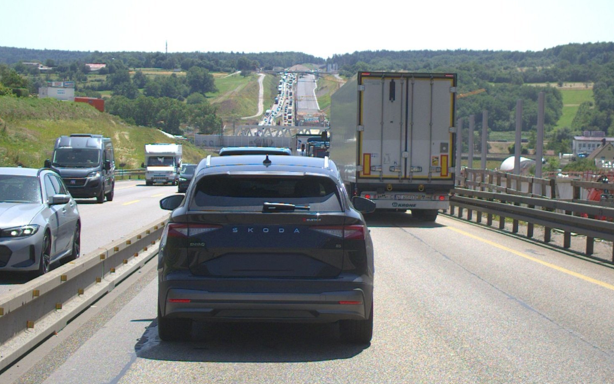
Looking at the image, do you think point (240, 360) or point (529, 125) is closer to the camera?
point (240, 360)

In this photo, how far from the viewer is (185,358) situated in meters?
11.2

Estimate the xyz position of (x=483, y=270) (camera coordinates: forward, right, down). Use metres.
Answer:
(21.45, 2.67, 1.17)

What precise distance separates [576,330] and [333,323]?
3594mm

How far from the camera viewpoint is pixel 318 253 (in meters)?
10.9

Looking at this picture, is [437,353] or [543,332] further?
[543,332]

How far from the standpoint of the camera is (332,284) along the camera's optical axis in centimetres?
1098

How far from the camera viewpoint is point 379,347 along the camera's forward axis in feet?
37.8

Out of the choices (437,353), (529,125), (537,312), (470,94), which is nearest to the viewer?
(437,353)

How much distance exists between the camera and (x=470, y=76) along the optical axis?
36851 millimetres

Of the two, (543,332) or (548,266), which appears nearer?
(543,332)

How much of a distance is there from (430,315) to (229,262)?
437 cm

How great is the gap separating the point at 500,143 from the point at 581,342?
57.8 meters

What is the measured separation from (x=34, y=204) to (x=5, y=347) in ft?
30.7

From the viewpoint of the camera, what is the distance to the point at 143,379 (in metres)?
10.1

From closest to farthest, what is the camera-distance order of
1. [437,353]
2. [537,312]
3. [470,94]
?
[437,353], [537,312], [470,94]

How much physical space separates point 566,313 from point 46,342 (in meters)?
6.18

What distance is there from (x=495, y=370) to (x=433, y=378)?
2.28 ft

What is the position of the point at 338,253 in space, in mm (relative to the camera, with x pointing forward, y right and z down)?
(10925, 239, 475)

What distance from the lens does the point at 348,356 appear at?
11.4 meters

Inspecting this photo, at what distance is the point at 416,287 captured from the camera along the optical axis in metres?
18.2

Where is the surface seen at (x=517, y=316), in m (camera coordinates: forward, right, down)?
(14.81, 2.20, 1.29)

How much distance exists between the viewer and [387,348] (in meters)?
12.0
